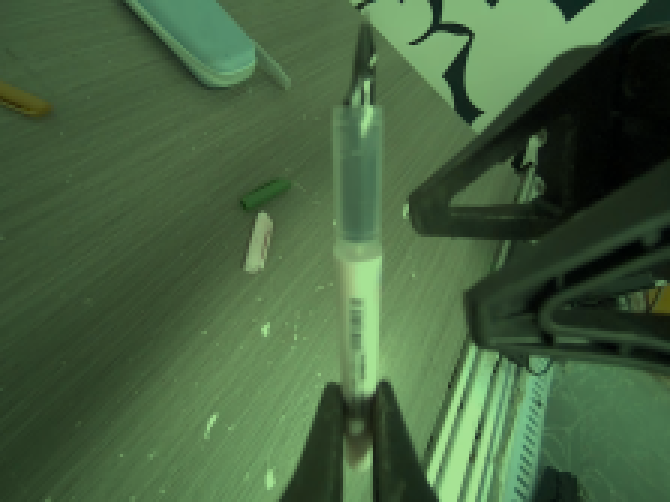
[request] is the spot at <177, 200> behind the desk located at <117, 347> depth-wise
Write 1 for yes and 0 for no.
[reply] 1
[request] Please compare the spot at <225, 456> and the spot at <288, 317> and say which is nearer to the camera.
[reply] The spot at <225, 456>, by the look of it.
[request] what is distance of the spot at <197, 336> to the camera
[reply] 0.242 meters or so.
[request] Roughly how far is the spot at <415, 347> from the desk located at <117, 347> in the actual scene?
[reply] Estimated: 0.269 meters.
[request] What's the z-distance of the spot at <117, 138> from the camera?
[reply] It's roughly 0.273 meters from the lens.
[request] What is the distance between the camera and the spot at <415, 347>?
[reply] I'd say 0.311 meters.
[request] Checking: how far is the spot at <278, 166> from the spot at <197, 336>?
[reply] Roughly 0.185 meters.
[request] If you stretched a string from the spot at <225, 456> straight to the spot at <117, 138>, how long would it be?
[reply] My estimate is 0.275 meters.
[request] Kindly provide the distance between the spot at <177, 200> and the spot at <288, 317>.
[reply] They're about 0.147 meters apart.
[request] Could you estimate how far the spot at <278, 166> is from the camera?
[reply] 0.327 meters, roughly.
